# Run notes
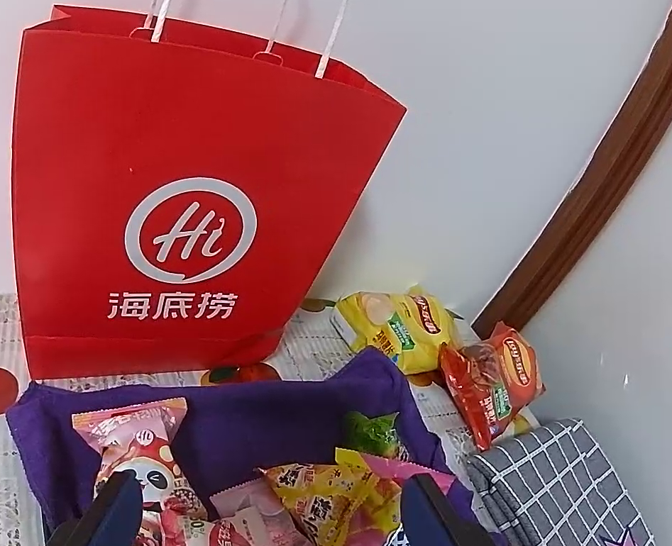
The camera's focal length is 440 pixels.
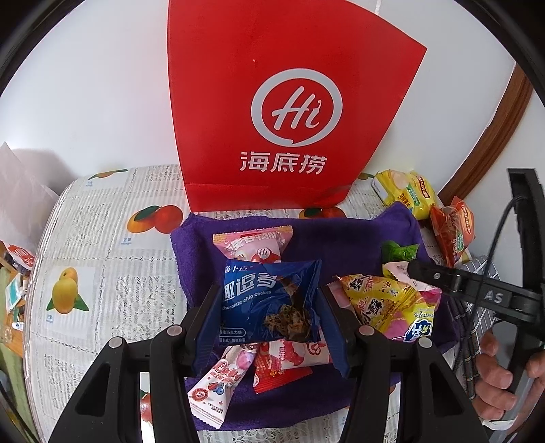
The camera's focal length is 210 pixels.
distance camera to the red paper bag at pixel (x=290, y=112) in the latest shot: 16.0 cm.
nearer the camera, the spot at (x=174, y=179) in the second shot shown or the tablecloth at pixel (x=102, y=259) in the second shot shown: The tablecloth at pixel (x=102, y=259) in the second shot shown.
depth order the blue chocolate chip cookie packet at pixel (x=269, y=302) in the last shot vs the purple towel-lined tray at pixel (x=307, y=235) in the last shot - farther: The purple towel-lined tray.
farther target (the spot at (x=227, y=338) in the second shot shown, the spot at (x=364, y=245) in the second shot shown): The spot at (x=364, y=245) in the second shot shown.
